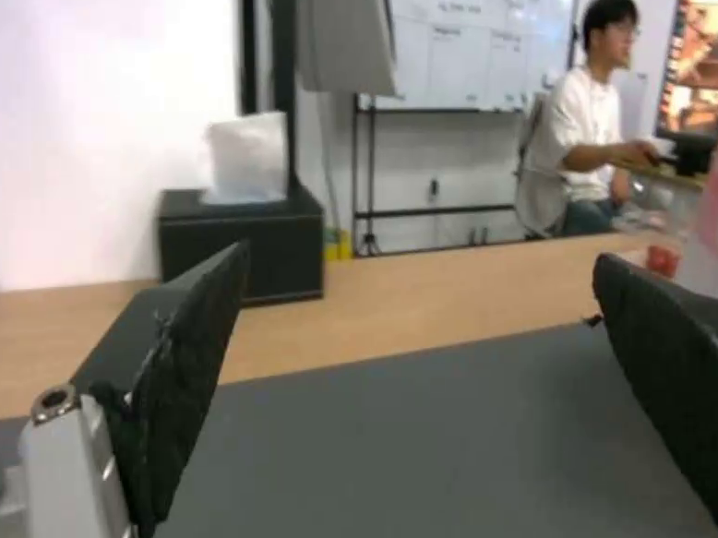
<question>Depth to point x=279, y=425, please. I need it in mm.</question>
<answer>Maybe 400 mm.</answer>
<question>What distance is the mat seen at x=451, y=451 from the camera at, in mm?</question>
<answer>380 mm.</answer>
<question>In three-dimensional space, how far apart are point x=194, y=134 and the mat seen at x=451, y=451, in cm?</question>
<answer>47.9 cm</answer>
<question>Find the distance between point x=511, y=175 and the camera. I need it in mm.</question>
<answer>The camera is 3389 mm from point x=511, y=175.</answer>
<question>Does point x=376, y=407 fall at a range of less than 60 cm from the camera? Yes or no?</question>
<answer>Yes.</answer>
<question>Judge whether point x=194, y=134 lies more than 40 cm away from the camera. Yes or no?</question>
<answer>Yes.</answer>
